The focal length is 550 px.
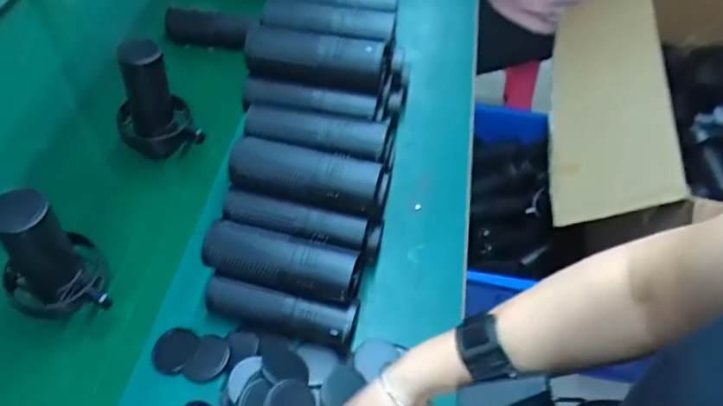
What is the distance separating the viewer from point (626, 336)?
0.401 m

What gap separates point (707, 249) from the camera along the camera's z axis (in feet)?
1.167

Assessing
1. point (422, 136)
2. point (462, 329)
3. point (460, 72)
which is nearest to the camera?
point (462, 329)

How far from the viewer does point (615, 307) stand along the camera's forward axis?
0.404 m

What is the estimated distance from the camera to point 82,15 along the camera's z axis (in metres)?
1.302

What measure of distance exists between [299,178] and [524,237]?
992 millimetres

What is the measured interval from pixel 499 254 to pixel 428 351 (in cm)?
89.5

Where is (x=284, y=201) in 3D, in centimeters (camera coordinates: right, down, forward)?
(-8.4, -0.1, 61.2)

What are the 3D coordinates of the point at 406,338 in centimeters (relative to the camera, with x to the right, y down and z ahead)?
(5.4, 16.1, 66.1)

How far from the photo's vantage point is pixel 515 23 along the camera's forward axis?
1.595 m

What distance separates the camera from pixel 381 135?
0.629m

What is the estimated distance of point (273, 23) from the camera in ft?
2.217

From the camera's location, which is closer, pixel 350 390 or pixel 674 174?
pixel 350 390

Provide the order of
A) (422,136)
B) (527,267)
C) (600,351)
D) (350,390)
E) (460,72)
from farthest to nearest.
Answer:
(527,267) → (460,72) → (422,136) → (350,390) → (600,351)

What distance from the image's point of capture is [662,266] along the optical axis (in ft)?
1.255

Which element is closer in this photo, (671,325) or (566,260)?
(671,325)

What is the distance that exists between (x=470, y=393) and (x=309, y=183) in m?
0.268

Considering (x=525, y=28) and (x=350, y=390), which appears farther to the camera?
(x=525, y=28)

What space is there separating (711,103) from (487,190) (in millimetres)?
557

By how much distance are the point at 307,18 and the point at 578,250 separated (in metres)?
0.966

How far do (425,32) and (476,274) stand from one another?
18.72 inches

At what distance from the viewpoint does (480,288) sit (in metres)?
1.145

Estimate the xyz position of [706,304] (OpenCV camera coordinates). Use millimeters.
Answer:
(225, 66, 363)
